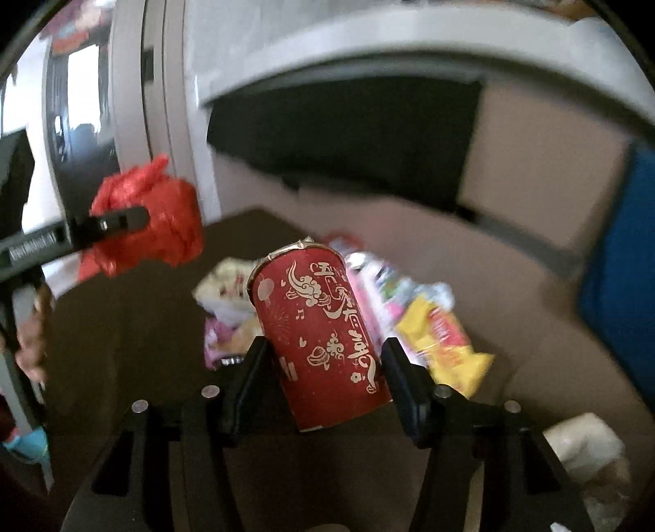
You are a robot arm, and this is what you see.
Between the beige sofa at (511, 266) and the black cushion at (347, 135), which is further from where the shot was taken?
=> I think the black cushion.
how far away is the yellow snack packet at (441, 339) from the camera in this shot
Use m.
=> Maybe 0.226 metres.
Camera-to-red paper cup at (319, 327) range, in m?
=> Somewhere near 0.110 metres.
What's the depth of pixel (296, 264) in this frame, in m?
=> Around 0.122 metres.
What's the camera's distance to pixel (254, 451), in m?
=> Somewhere near 0.172 metres.
Which sits further from the lens, pixel (377, 176) or pixel (240, 225)?
=> pixel (240, 225)
